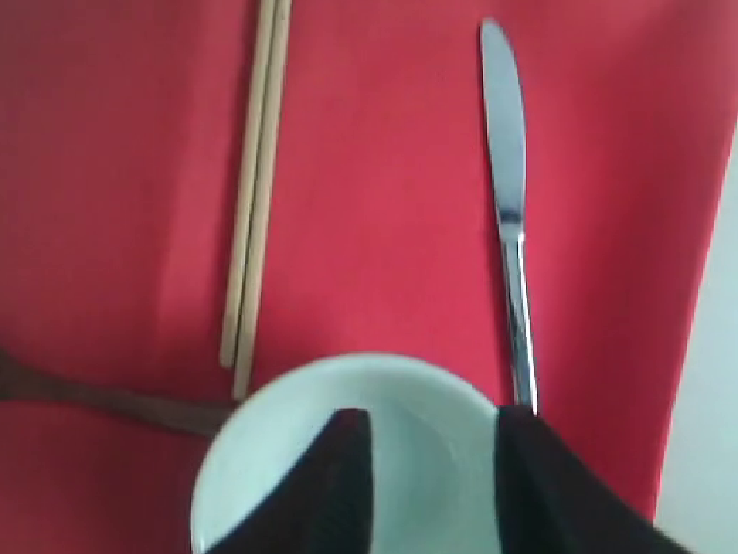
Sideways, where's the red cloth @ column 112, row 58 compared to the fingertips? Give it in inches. left 5
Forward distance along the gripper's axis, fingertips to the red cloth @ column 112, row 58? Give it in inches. 9
